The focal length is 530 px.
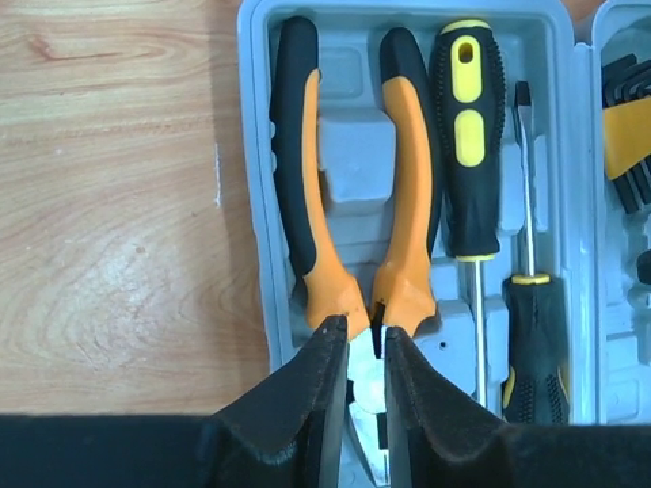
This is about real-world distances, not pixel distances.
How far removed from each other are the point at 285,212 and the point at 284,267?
0.018 metres

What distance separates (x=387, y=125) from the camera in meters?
0.181

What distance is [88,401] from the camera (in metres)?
0.186

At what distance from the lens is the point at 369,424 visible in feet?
0.600

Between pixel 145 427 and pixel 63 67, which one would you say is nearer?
pixel 145 427

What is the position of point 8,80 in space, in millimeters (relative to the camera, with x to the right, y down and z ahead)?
(-100, -51, 176)

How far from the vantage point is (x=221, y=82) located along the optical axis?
0.620 ft

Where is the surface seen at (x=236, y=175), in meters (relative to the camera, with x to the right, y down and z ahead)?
(-0.031, -0.024, 0.192)

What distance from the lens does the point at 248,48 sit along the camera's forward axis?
0.167m

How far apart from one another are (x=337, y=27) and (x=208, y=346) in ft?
0.395

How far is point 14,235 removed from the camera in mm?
179

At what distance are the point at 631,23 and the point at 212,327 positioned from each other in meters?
0.196

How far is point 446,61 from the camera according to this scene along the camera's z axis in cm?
18.1

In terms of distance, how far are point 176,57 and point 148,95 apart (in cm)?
1.6

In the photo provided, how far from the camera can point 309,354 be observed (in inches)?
4.49

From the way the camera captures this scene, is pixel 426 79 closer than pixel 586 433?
No

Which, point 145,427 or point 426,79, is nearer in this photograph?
point 145,427
